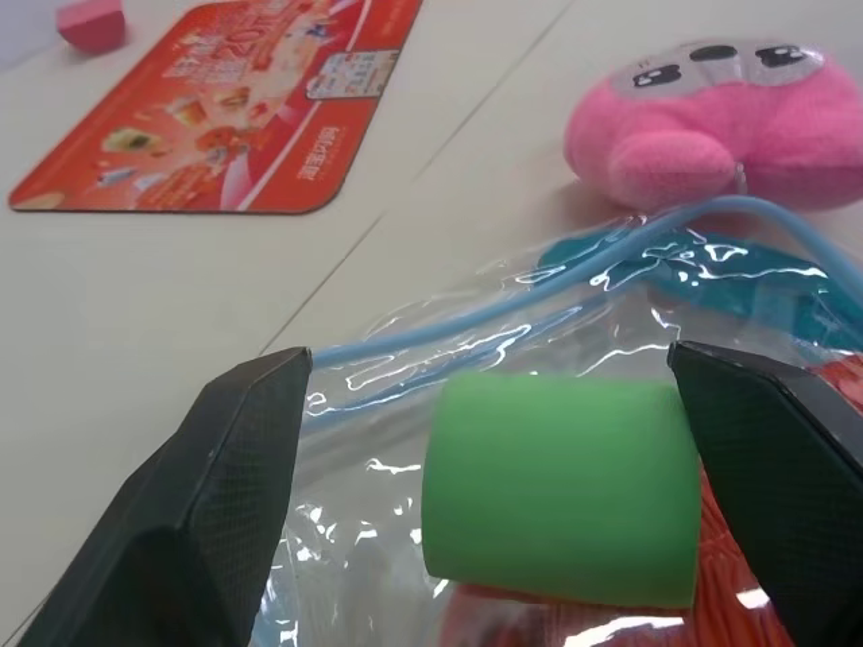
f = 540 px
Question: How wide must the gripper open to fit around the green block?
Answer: 4.6 cm.

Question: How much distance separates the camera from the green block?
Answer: 8.9 cm.

